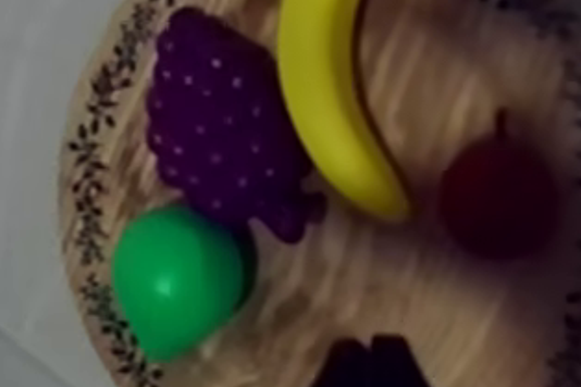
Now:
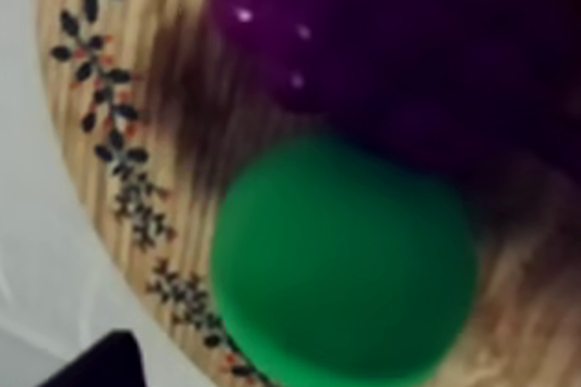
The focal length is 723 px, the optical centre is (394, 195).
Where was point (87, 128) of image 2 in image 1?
[75, 190]
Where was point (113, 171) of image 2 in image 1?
[82, 217]
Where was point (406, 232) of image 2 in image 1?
[203, 252]
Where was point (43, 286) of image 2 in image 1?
[16, 286]
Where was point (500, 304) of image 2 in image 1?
[261, 335]
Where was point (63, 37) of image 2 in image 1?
[77, 138]
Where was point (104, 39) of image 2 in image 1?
[97, 145]
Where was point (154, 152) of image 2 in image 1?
[106, 212]
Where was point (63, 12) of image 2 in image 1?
[81, 125]
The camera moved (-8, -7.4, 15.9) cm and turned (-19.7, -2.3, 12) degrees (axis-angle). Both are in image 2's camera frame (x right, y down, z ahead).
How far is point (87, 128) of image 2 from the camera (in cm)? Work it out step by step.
Same point in image 1: (75, 190)
Lens distortion: too large to triangulate
Depth by eye ≈ 20.7 cm
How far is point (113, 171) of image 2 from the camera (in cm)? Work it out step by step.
Same point in image 1: (82, 217)
Lens distortion: too large to triangulate
Depth by eye ≈ 21.2 cm
